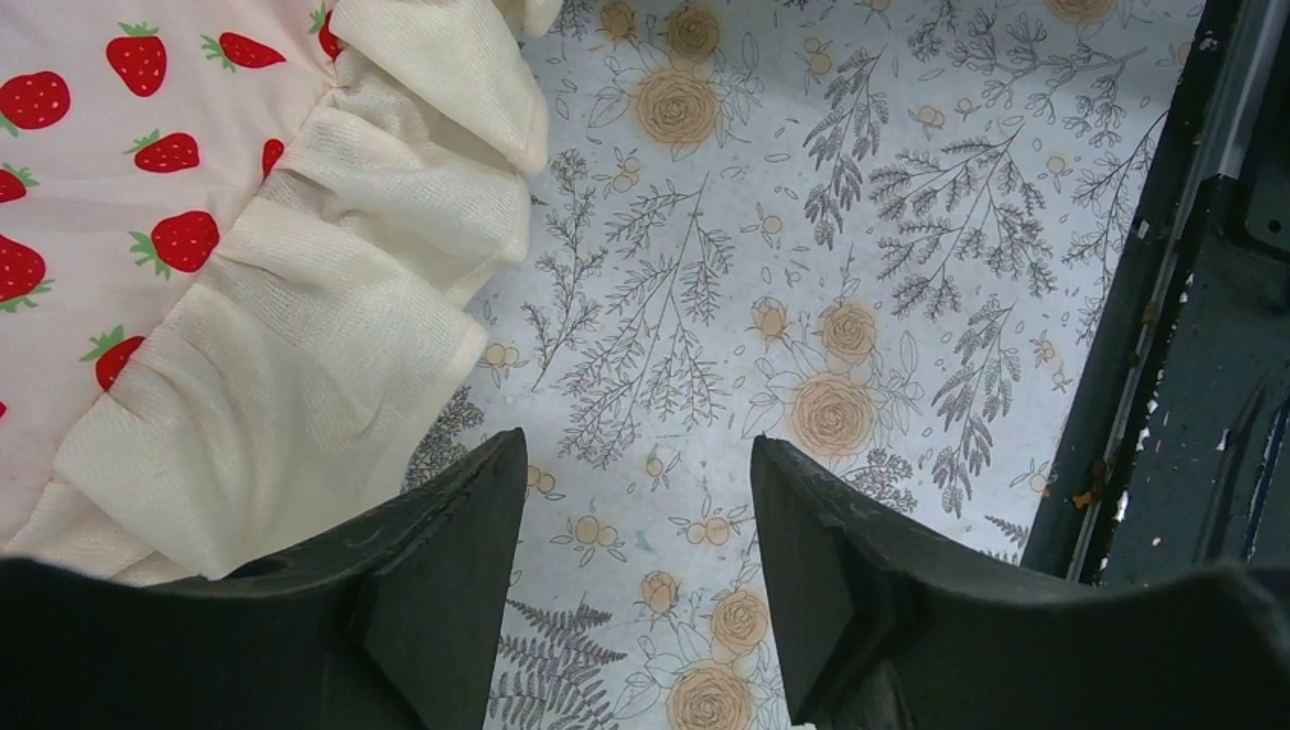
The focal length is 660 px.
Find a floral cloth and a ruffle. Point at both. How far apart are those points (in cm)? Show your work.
Floral cloth: at (835, 204), depth ≈ 32.5 cm
Ruffle: at (257, 425), depth ≈ 16.6 cm
Offset in the image plane ≈ 21.7 cm
Depth offset = 32.5 - 16.6 = 15.9 cm
Distance = sqrt(offset in the image plane^2 + depth offset^2) = sqrt(21.7^2 + 15.9^2) = 26.9 cm
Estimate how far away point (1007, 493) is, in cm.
31.1
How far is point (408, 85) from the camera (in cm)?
19.4
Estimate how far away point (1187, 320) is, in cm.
31.9
